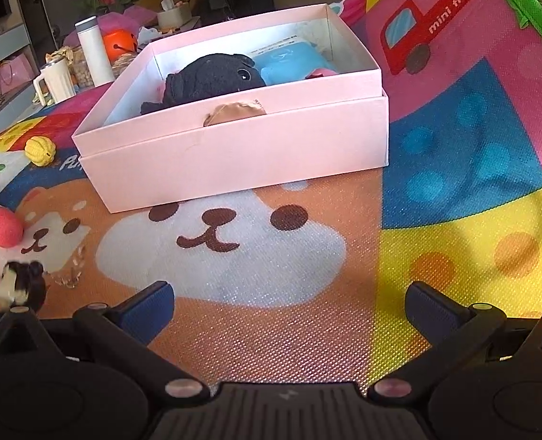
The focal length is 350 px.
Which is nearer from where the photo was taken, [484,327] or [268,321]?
[484,327]

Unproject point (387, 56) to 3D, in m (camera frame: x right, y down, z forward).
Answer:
(0.099, -0.140, 0.270)

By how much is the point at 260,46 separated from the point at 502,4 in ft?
0.772

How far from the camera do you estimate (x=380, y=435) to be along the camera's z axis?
45 millimetres

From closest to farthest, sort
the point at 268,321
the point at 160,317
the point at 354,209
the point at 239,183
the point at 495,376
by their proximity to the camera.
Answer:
the point at 495,376
the point at 160,317
the point at 268,321
the point at 354,209
the point at 239,183

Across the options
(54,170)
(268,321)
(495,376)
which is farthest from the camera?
(54,170)

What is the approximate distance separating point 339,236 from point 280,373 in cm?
8.0

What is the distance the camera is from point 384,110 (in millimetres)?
186

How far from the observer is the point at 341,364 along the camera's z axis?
13.4 cm

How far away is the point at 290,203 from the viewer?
0.695 feet

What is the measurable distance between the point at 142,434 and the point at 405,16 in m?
0.326

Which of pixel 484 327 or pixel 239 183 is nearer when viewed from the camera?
pixel 484 327

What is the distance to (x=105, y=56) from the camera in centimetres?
82.1

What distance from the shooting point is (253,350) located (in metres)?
0.145

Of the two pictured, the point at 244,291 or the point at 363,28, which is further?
the point at 363,28

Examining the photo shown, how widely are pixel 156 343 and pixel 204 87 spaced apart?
14.8 centimetres

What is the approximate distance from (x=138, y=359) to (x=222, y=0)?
430.9cm

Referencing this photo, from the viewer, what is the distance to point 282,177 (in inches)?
8.63

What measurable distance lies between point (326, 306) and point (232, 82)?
0.142 m

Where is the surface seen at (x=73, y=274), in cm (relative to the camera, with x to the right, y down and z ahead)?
(-12.5, 3.6, 19.8)

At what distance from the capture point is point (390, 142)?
22.8cm

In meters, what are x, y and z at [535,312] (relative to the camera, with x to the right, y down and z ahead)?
(0.105, 0.039, 0.110)

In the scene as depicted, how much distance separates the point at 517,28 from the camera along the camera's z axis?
14.7 cm
